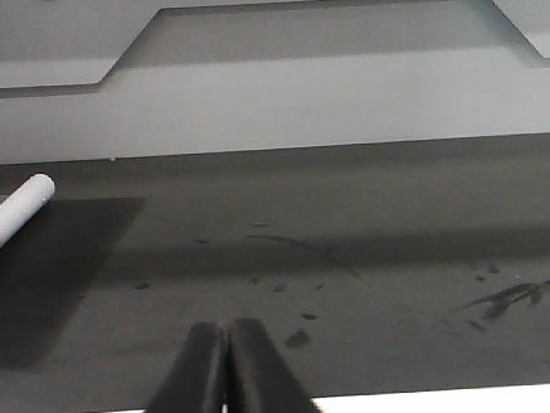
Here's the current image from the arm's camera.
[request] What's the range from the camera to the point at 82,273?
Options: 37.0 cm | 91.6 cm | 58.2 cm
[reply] 58.2 cm
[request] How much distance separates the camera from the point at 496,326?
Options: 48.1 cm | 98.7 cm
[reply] 48.1 cm
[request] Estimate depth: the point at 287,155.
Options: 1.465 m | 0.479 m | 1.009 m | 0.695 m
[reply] 1.009 m
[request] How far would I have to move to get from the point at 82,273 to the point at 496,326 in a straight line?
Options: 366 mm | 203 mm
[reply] 366 mm
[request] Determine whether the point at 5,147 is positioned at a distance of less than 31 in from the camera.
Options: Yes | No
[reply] No
